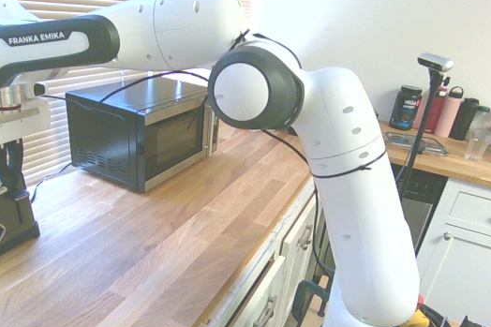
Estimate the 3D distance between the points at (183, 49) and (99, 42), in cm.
10.7
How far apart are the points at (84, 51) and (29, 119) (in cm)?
32.6
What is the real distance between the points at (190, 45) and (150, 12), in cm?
6.6
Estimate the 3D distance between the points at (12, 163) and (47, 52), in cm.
34.6
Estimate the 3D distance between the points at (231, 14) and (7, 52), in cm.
30.6
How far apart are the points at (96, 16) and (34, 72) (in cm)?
17.0
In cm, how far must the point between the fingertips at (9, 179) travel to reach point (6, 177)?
2.6
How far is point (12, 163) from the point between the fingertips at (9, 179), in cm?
3.4
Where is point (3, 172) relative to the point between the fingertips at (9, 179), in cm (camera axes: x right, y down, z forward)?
0.7, -1.3, -3.1
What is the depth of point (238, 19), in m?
0.479
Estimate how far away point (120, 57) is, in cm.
49.9
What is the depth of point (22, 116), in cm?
70.7
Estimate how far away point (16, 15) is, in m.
0.583
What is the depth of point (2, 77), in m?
0.514
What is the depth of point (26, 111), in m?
0.717
